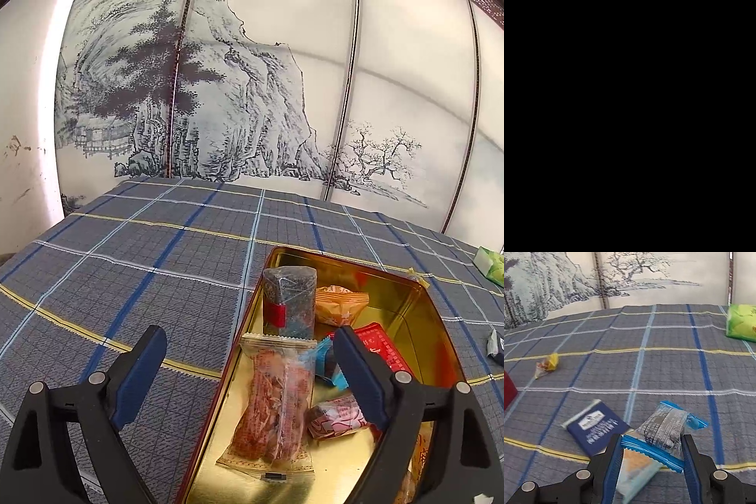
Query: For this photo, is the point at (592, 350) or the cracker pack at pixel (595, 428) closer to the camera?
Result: The cracker pack at pixel (595, 428)
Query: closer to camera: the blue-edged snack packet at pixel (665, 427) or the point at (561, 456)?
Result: The blue-edged snack packet at pixel (665, 427)
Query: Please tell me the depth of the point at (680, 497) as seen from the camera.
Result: 13.8 cm
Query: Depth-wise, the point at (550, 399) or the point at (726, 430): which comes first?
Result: The point at (726, 430)
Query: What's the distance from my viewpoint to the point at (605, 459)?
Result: 8.5 cm
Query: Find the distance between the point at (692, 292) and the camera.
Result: 62.1 cm
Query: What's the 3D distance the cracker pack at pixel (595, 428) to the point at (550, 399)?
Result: 11.8 cm
